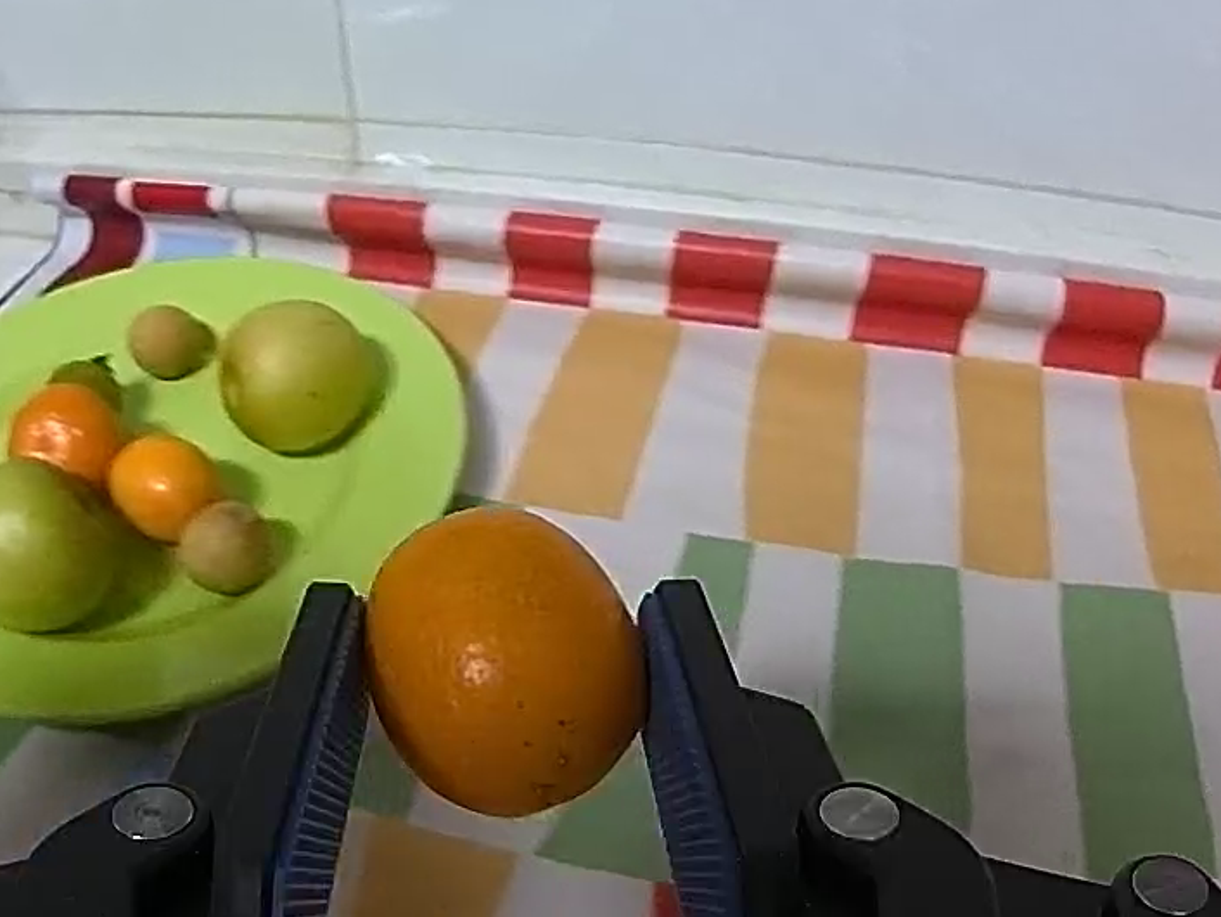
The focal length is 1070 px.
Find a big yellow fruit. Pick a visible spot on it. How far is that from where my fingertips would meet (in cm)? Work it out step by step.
Where the fingertips would meet: at (511, 619), depth: about 12.9 cm
Big yellow fruit: at (509, 686), depth: about 10.3 cm
Forward = object depth - fingertip depth = 10.3 - 12.9 = -2.6 cm
Right of the fingertips: about 0.0 cm
Down from the fingertips: about 0.0 cm
Total distance = sqrt(forward^2 + right^2 + down^2) = sqrt((-2.6)^2 + 0.0^2 + 0.0^2) = 2.6 cm
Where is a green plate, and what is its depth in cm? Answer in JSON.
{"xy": [173, 646], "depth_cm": 27.4}
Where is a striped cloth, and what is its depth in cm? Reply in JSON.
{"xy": [1105, 590], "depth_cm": 28.0}
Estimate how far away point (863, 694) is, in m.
0.262
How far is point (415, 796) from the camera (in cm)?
24.6
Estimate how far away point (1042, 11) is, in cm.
32.1
